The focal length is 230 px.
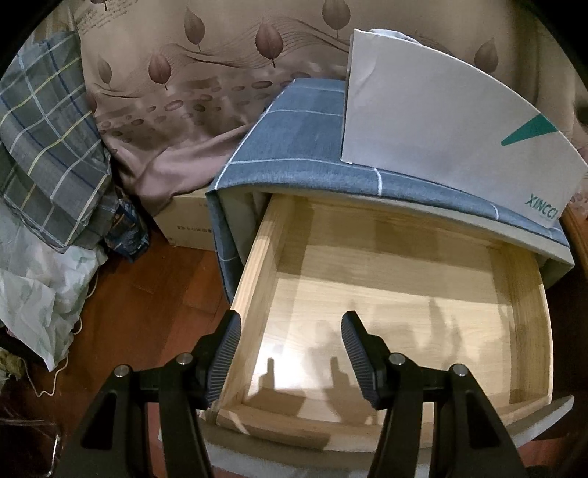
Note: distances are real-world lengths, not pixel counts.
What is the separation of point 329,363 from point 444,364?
0.145 meters

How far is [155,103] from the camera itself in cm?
39.7

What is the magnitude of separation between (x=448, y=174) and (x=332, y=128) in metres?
0.128

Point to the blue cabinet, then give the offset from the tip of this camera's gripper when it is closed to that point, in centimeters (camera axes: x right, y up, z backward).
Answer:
[294, 147], offset (0.3, 13.0, -5.8)

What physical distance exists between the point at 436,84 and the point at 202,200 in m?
0.489

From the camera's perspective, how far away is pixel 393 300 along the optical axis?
25.1 cm

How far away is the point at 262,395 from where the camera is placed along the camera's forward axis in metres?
0.196

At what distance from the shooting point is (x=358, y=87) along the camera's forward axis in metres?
0.119

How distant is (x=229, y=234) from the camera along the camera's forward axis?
22.7 cm

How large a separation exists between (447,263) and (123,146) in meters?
0.830

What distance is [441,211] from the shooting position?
0.148m

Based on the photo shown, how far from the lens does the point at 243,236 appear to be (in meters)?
0.237

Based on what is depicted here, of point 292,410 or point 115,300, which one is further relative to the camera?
point 115,300

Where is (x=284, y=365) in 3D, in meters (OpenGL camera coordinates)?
(-0.007, -0.116, -0.214)

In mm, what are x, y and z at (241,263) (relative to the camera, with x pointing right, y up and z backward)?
(-62, -12, -276)

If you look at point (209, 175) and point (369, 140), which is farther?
point (209, 175)

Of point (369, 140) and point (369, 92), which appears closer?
point (369, 92)

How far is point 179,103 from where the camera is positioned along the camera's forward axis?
0.417 m
